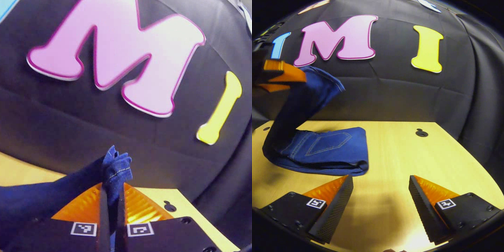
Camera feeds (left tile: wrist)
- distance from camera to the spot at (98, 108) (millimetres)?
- ~323 mm
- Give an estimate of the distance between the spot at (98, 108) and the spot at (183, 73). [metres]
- ~0.233 m
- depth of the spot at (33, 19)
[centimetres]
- ~18.1 cm
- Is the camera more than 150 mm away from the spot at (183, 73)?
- yes
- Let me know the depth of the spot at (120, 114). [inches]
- ~13.6 in
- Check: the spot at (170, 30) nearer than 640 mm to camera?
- yes
